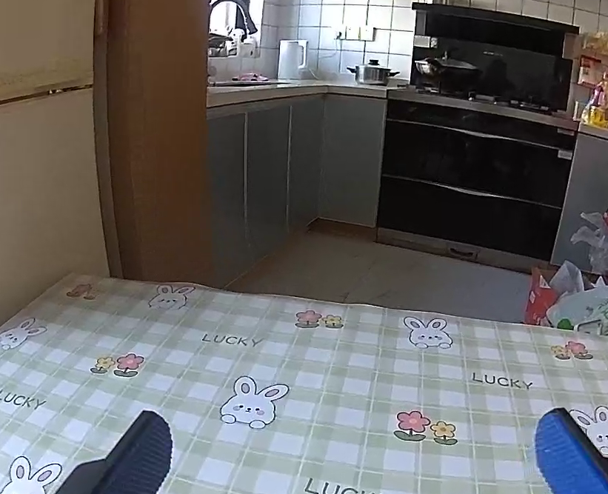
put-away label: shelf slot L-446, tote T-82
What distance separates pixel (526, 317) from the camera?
About 164.5 cm
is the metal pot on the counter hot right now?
Can't tell from a photo whether the pot is hot.
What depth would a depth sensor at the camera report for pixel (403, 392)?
About 58.1 cm
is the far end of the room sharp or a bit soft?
a bit soft
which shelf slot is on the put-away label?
L-446
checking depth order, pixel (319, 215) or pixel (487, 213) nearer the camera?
Pixel (487, 213)
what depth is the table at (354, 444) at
About 49.3 cm
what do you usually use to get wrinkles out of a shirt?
an iron or a steamer
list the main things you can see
tablecloth, cabinets, black stove, pots, white kettle, bags, gripper tips
